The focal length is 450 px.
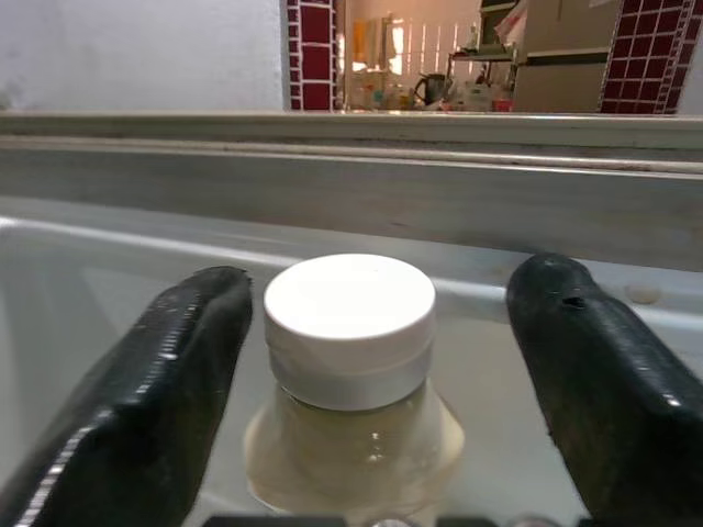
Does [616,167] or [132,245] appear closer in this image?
[616,167]

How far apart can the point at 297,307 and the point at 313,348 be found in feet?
0.036

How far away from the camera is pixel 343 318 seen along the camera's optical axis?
82mm

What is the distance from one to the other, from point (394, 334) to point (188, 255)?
11.0 cm

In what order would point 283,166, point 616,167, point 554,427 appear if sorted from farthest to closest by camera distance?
point 283,166 → point 616,167 → point 554,427

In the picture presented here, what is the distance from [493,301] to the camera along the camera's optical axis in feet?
0.366

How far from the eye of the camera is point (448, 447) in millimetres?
99

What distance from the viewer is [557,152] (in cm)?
11.4

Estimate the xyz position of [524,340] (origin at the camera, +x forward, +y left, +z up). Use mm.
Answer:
(91, -34, -16)

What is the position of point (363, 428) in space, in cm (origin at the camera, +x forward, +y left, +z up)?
(8.3, -0.1, -3.1)

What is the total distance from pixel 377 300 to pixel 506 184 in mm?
47

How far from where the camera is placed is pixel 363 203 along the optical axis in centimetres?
13.0

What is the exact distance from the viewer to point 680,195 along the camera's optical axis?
100 millimetres

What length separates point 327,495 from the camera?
0.293ft

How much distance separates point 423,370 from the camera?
0.292 feet

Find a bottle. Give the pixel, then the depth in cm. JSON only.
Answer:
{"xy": [352, 374], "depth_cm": 7.6}

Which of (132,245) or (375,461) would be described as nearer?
(375,461)

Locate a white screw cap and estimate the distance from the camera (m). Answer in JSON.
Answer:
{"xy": [348, 314], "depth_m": 0.084}

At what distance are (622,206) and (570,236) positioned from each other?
0.49 inches
